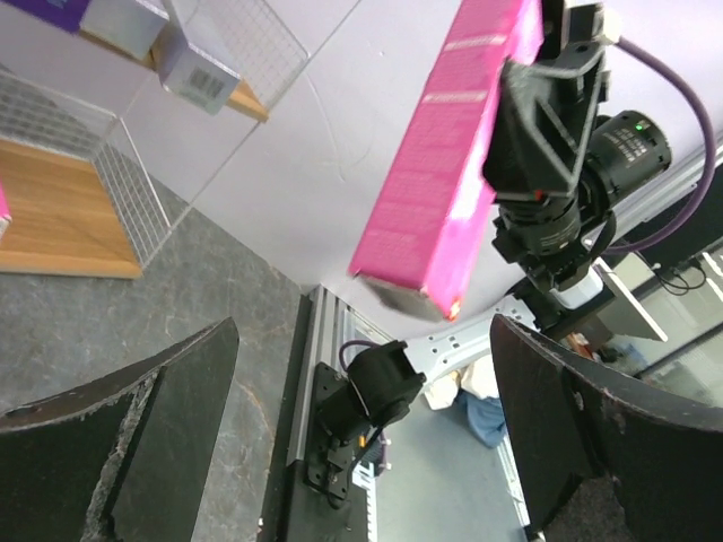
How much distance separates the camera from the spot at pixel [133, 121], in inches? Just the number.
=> 25.7
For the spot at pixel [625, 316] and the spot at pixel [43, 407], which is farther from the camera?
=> spot at pixel [625, 316]
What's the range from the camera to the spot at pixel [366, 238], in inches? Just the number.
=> 6.5
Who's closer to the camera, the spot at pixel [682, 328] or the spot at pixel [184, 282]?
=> spot at pixel [184, 282]
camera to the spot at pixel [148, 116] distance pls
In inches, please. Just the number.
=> 25.7
